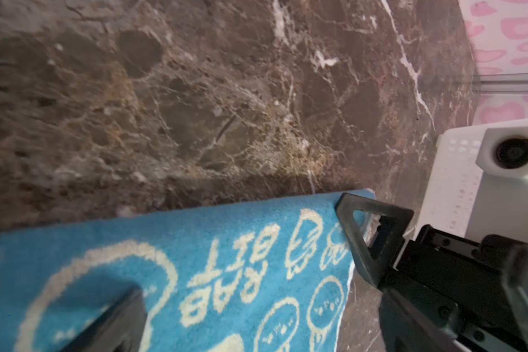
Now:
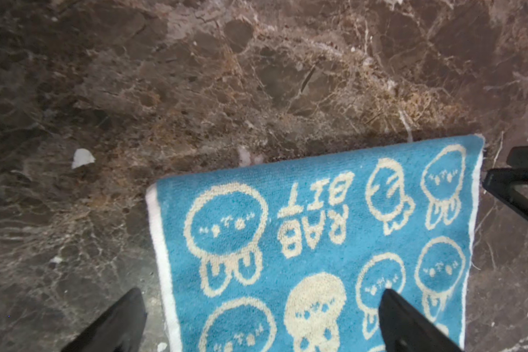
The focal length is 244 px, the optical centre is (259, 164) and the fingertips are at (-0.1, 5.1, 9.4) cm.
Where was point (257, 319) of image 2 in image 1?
out of view
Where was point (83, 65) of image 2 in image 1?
out of view
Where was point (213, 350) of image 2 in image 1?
out of view
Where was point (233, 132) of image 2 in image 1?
[113, 187]
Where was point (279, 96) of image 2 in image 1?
[188, 144]
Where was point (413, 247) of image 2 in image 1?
[308, 289]
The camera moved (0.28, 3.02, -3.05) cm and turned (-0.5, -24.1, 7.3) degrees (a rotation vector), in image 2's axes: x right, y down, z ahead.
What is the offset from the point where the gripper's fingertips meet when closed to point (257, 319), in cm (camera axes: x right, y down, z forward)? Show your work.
In image 1: out of view, so can't triangulate
Depth ~ 15.9 cm
Right of the camera ~ -0.1 cm
Down from the camera ~ 9.5 cm
From the fingertips = (right, down, depth) - fingertips = (-0.1, 9.5, 15.9) - (-0.1, 5.1, 9.4) = (0.0, 4.4, 6.5) cm
If I closed now, would that point be between the fingertips? no
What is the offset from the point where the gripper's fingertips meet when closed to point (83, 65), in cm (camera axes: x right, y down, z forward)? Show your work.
In image 1: out of view, so can't triangulate
Depth ~ 11.8 cm
Right of the camera ~ -8.5 cm
Down from the camera ~ -4.5 cm
From the fingertips = (right, down, depth) - fingertips = (-8.5, -4.5, 11.8) - (-0.1, 5.1, 9.4) = (-8.4, -9.6, 2.4) cm
If I closed now, would that point be between the fingertips? no
